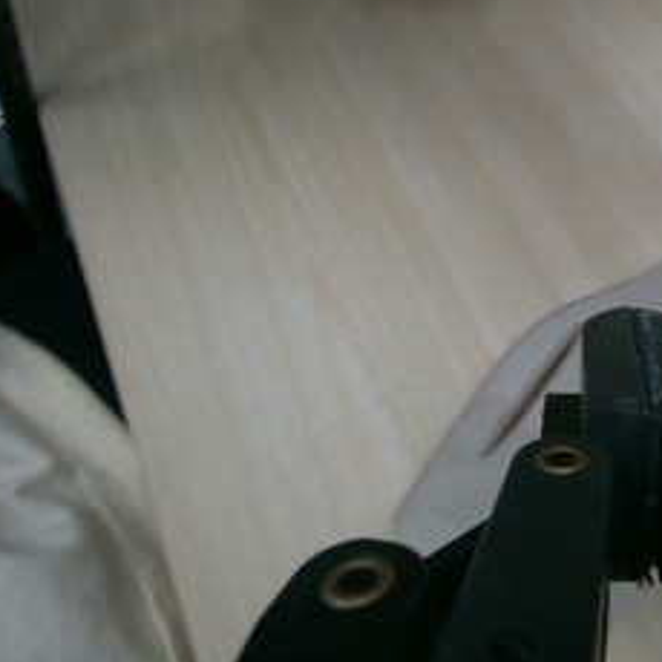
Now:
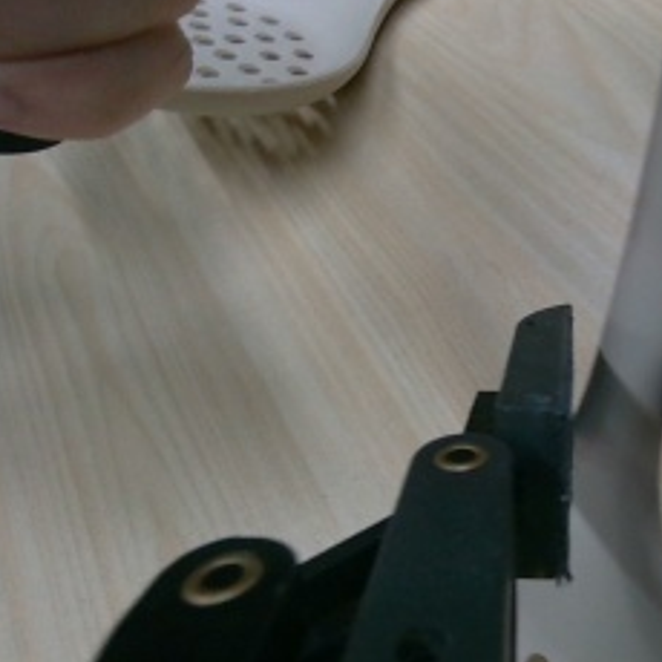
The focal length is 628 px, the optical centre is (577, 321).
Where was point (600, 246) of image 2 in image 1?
out of view
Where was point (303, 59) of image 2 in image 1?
out of view
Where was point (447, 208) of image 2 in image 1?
[561, 66]
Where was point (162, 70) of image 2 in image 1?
out of view
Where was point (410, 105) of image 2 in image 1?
out of view
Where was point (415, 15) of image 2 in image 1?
out of view
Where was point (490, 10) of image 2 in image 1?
out of view
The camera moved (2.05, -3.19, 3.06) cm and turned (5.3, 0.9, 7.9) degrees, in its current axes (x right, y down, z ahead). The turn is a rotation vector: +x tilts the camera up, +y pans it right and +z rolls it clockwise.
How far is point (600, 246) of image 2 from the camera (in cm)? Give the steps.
Match in image 1: out of view, so can't triangulate
Depth: about 18.5 cm
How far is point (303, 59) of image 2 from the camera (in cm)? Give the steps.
Match in image 1: out of view, so can't triangulate
Depth: about 21.0 cm
